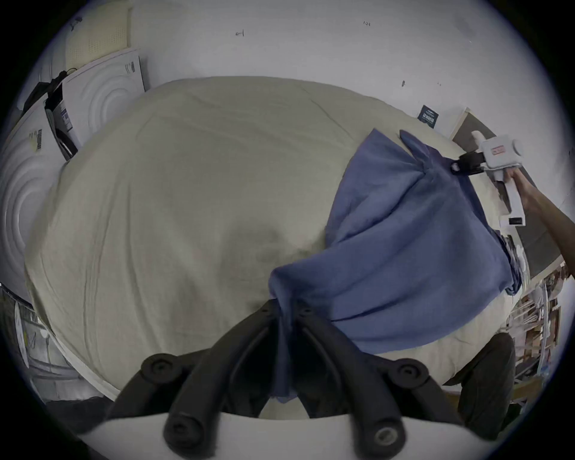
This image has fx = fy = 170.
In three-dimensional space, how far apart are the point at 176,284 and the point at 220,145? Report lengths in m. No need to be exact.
about 0.19m
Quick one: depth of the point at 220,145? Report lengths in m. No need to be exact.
about 0.21m
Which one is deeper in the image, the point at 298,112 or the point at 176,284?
the point at 298,112
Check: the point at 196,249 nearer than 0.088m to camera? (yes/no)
no
